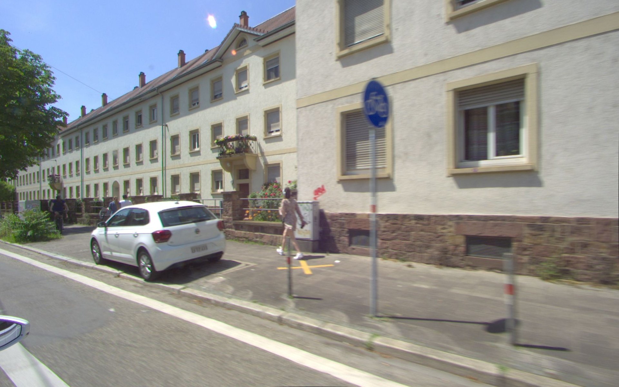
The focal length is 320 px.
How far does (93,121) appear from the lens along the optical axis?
35581mm

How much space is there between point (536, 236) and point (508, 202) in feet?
2.34

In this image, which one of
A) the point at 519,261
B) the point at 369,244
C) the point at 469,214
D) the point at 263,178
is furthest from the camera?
the point at 263,178

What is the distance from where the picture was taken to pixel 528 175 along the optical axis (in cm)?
560

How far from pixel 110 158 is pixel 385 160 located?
113ft

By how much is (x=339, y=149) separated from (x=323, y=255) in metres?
2.58

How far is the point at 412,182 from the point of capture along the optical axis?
6886 mm

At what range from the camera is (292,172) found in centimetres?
1709

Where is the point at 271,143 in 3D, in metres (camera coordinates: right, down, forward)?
(-2.21, -3.10, 18.08)

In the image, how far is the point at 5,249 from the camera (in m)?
9.96

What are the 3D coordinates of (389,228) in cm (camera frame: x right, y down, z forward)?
(180, 62, 716)

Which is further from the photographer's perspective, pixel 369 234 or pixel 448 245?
pixel 369 234

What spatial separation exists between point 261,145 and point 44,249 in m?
11.2

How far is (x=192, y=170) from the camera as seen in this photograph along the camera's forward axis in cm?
2320

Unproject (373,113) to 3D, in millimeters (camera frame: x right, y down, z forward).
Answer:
(788, -1029, 3918)

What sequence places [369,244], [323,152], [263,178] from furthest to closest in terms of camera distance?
[263,178]
[323,152]
[369,244]

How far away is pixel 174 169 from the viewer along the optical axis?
24.8 m

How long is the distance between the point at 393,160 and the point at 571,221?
3.31 meters

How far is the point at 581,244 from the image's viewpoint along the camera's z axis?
16.7 feet

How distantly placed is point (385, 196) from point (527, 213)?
2.72m

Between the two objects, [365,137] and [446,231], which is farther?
[365,137]

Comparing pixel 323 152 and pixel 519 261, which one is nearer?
pixel 519 261

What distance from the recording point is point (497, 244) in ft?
19.3
